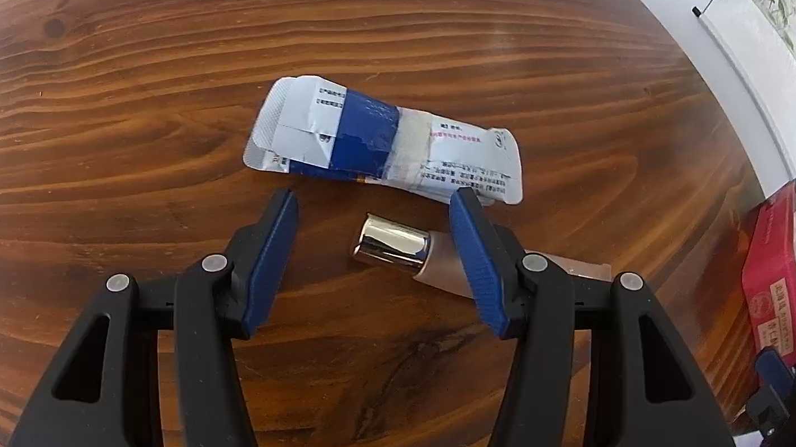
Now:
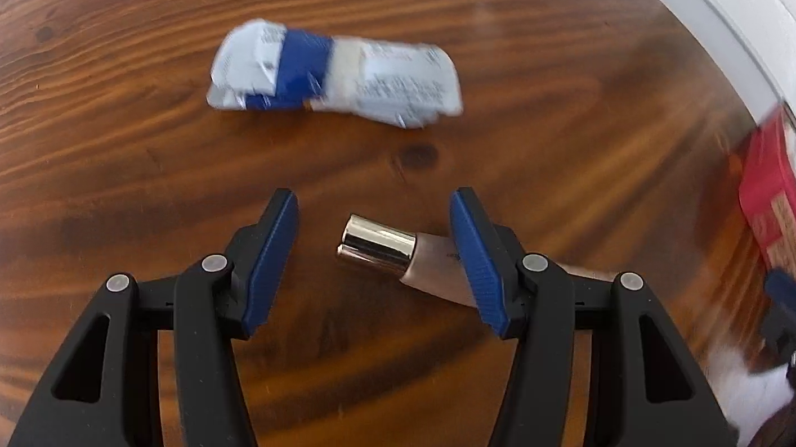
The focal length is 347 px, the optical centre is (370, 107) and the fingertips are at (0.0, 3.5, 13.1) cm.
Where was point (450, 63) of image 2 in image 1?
[516, 148]
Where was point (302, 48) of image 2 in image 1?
[363, 117]
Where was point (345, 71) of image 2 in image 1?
[410, 151]
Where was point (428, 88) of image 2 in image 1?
[493, 175]
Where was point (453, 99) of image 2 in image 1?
[516, 189]
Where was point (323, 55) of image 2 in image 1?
[387, 129]
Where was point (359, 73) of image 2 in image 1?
[425, 155]
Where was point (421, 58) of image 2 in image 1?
[489, 140]
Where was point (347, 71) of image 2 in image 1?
[412, 152]
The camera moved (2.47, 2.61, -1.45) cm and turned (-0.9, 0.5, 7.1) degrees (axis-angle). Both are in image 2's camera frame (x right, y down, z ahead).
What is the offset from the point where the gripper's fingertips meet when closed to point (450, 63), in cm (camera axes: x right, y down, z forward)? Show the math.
In image 1: (516, 148)
Lens distortion: too large to triangulate
Depth ≈ 15.1 cm
Right of the camera = (x - centre x) · depth / focal length = (450 - 370) · 15.1 / 347 = 3.5 cm
Down from the camera = (y - centre y) · depth / focal length = (63 - 107) · 15.1 / 347 = -1.9 cm
From the fingertips = (right, down, depth) - fingertips = (3.5, -1.9, 15.1) - (0.0, 3.5, 13.1) = (3.5, -5.4, 2.0) cm
Between the fingers? no
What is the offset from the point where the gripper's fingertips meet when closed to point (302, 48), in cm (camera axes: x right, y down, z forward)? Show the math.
In image 1: (363, 117)
Lens distortion: small
Corrected for the turn = (363, 117) rotated by (0.9, -0.5, -7.1) degrees = (361, 113)
Shift in y = 113 - 48 = 65 px
Pixels from centre = 113 - 107 = 6 px
Depth = (focal length · move down - pixels from centre · move ahead) / shift = (347 · 2.61 - 6 · (-1.45)) / 65 = (905.67 - (-8.7)) / 65 = 914.37 / 65 = 14.1 cm
Right of the camera = (x - centre x) · depth / focal length = (302 - 370) · 14.1 / 347 = -2.8 cm
Down from the camera = (y - centre y) · depth / focal length = (48 - 107) · 14.1 / 347 = -2.4 cm
From the fingertips = (right, down, depth) - fingertips = (-2.8, -2.4, 14.1) - (0.0, 3.5, 13.1) = (-2.8, -5.9, 1.0) cm
Between the fingers? no
